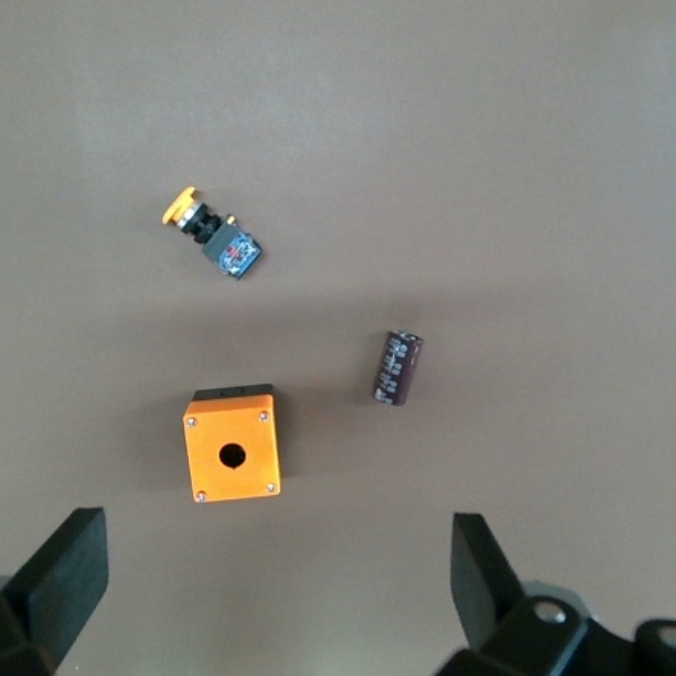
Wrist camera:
I'm about to grab the orange box. How wide is it? In centimetres, please. Answer in JSON. Answer: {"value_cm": 7.3}
